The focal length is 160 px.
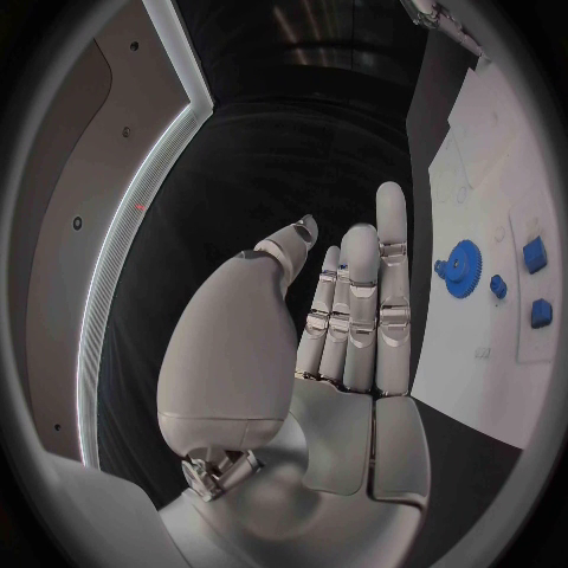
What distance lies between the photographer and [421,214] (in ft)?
1.007

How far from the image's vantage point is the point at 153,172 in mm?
862

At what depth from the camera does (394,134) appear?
67.6cm

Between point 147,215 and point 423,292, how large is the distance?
1504mm

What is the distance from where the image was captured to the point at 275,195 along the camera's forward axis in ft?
2.216

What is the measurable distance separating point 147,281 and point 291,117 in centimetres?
119.0

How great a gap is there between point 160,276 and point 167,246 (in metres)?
0.140

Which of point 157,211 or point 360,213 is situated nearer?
point 360,213

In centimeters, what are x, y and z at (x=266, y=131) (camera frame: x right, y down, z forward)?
(-12.1, -75.8, 82.1)

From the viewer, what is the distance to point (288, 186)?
2.219 feet

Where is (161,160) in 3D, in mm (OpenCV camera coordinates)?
(-979, -785, 890)

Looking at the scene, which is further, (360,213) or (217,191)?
(217,191)

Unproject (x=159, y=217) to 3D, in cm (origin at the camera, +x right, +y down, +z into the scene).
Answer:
(-84.5, -36.3, 83.8)

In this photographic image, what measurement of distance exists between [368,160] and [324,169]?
0.771 ft

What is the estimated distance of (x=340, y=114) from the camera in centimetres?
77.2

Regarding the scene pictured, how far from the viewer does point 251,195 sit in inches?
27.67

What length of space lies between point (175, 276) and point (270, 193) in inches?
21.98

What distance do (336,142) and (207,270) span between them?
0.823 m

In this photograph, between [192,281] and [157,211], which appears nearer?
[192,281]

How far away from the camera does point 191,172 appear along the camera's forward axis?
0.879 meters

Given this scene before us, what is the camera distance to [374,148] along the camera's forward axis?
660mm
